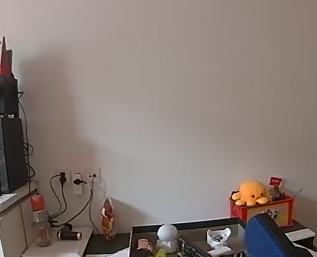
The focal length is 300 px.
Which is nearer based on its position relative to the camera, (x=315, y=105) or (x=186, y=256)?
(x=186, y=256)

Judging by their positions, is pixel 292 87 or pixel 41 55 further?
pixel 292 87

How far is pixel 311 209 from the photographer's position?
174.4 centimetres

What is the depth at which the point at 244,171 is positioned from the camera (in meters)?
1.703

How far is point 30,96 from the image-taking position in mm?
1606

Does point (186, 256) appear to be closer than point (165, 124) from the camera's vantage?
Yes

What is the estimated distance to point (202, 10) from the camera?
67.02 inches

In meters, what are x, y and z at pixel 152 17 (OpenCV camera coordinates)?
(-0.026, -0.648, 1.675)

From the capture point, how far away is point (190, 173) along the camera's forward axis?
65.99 inches

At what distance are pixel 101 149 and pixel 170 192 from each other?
0.455m

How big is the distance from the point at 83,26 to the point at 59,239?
1202mm

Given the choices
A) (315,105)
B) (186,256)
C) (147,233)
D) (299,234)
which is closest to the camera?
(186,256)

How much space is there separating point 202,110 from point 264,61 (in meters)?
0.503

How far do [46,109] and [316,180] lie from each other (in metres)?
1.726

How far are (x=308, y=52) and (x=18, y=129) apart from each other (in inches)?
71.62

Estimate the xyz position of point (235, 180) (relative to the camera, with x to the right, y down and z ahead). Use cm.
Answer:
(45.0, 29.7, 169.8)

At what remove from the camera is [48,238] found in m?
1.360

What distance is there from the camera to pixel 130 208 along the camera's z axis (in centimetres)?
164.7

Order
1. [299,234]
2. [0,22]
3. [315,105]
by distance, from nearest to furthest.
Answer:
[299,234] → [0,22] → [315,105]

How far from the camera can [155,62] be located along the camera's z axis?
166.9 cm

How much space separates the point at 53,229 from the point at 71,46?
41.41 inches

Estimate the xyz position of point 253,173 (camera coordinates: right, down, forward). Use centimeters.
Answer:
(56.4, 26.2, 170.8)

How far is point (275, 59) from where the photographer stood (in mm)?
1735
